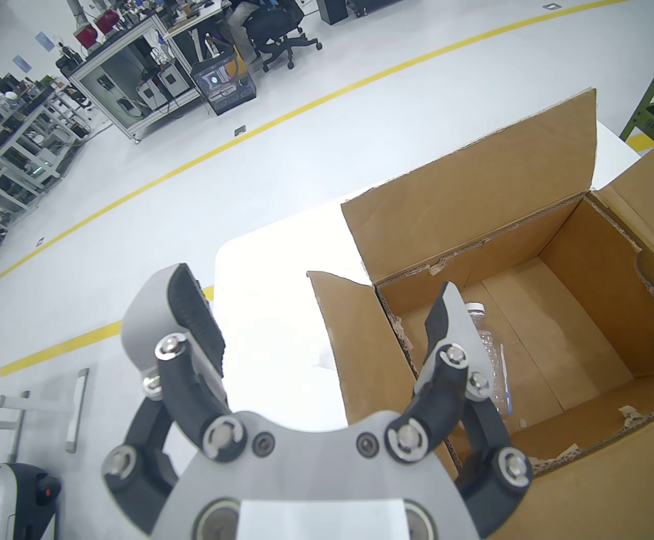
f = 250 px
The distance between the camera and the white table near 266,307 comes out to 55 cm.
Along the camera's viewing axis, the spot at pixel 101,234 is 216 cm out.
Subtracting the depth of the spot at pixel 282,259 from that of the spot at pixel 268,127 gives 147 cm.
The direct distance between the spot at pixel 311,125 and the white table near 266,307 works out to 182 cm.
